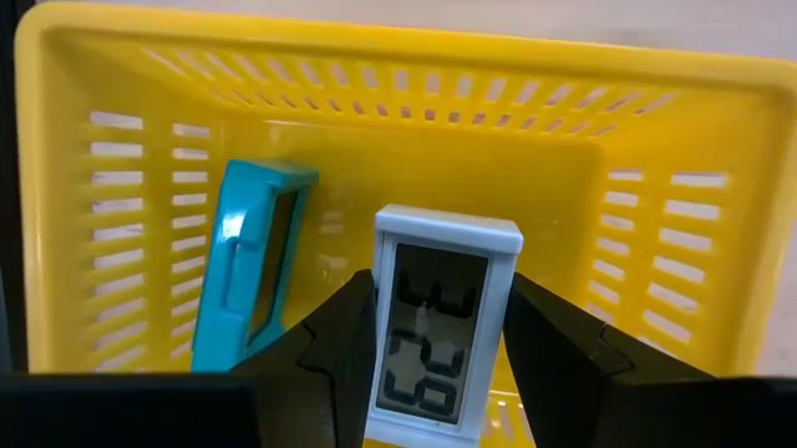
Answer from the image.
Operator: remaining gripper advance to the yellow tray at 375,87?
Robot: 0.006 m
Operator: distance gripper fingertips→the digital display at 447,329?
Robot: 0.013 m
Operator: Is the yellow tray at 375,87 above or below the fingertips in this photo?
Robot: Above
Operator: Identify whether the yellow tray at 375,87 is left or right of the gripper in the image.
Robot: Left
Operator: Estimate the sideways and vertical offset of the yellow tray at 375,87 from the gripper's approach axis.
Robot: 0.016 m to the left, then 0.054 m up
